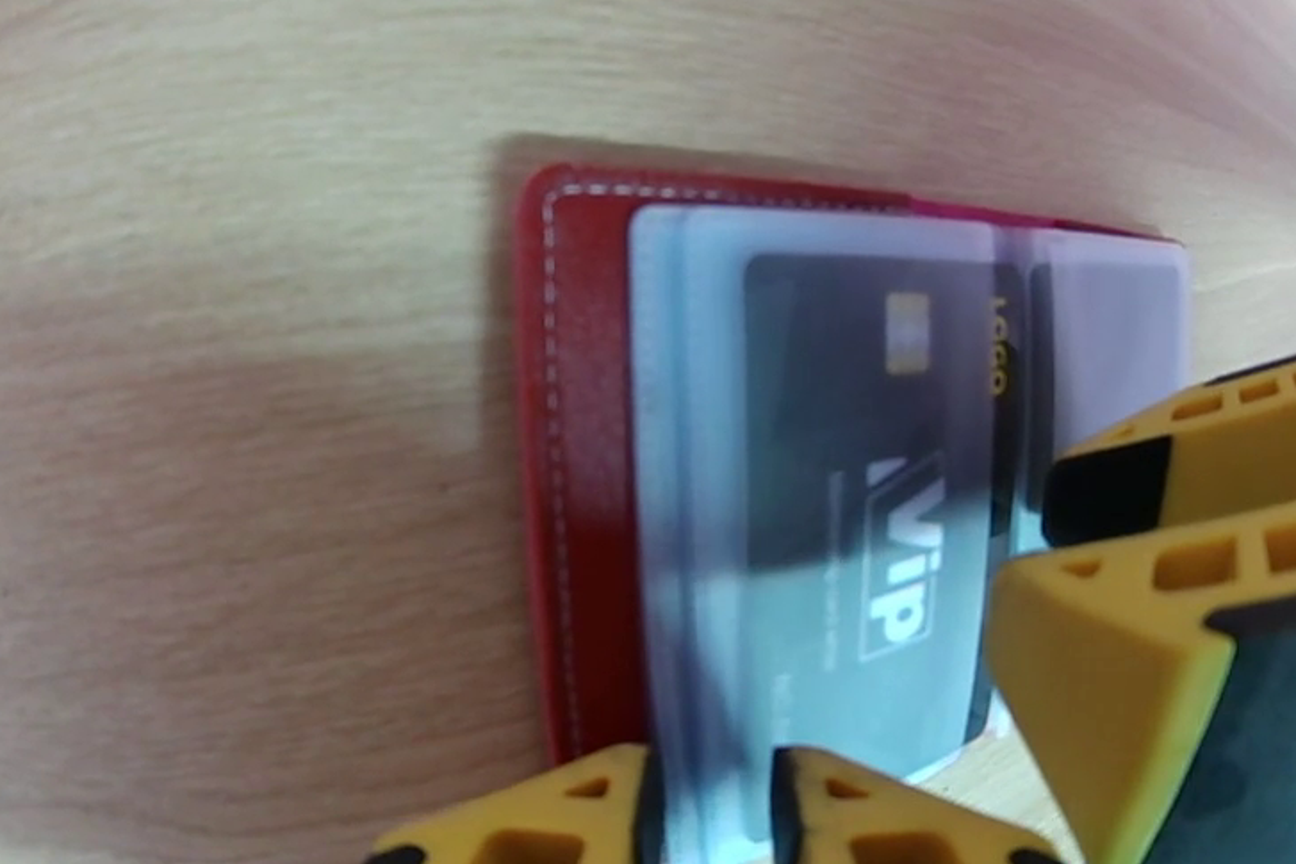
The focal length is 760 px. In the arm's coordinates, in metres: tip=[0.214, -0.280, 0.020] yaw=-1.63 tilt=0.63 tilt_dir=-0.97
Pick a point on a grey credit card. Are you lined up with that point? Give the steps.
Grey credit card: at (867, 350)
Going straight down, the gripper lands at: (701, 757)
Offset right in the image ~ 0.024 m
Offset up in the image ~ 0.055 m
Image right, in the arm's axes = (cos(yaw), sin(yaw)) = (cos(-1.63), sin(-1.63)) = (-0.059, -0.998)
Image up, in the arm's axes = (-sin(yaw), cos(yaw)) = (0.998, -0.059)
Move = offset right * image right + offset up * image up = 0.024 * (-0.059, -0.998) + 0.055 * (0.998, -0.059) = (0.053, -0.027) m
Goal = tip + move = (0.214, -0.280) + (0.053, -0.027) = (0.267, -0.307) m
Distance to move = sqrt(0.053**2 + (-0.027)**2) = 0.059 m
Lined up (within 0.02 m)? 0.059 >= 0.02, so no
